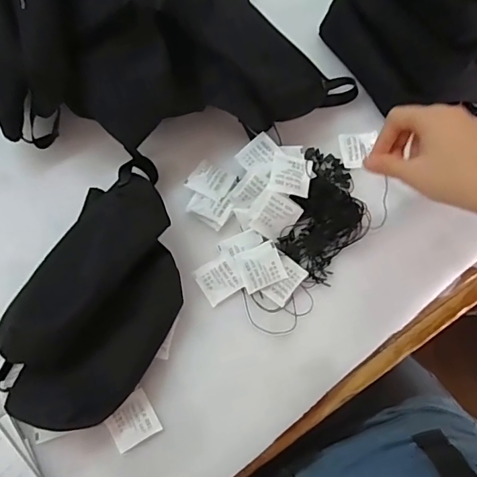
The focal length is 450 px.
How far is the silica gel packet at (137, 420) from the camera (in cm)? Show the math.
Endpoints: (109, 432), (152, 407)
Actual size ≈ 4.3 cm
Apparent size = √((152 − 109)² + (432 − 407)²) = 50 px
Depth = focal length × actual size / apparent size = 450 × 4.3 / 50 = 38.7 cm
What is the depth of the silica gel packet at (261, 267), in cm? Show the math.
Endpoints: (240, 276), (280, 258)
Actual size ≈ 4.2 cm
Apparent size = √((280 − 240)² + (276 − 258)²) = 44 px
Depth = focal length × actual size / apparent size = 450 × 4.2 / 44 = 43.0 cm
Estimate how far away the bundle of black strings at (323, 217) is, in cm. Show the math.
Endpoints: (345, 167), (309, 280)
Actual size ≈ 11.7 cm
Apparent size = √((345 − 309)² + (280 − 167)²) = 119 px
Depth = focal length × actual size / apparent size = 450 × 11.7 / 119 = 44.2 cm
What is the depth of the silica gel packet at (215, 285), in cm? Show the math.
Endpoints: (208, 262), (229, 296)
Actual size ≈ 3.9 cm
Apparent size = √((229 − 208)² + (296 − 262)²) = 40 px
Depth = focal length × actual size / apparent size = 450 × 3.9 / 40 = 43.9 cm
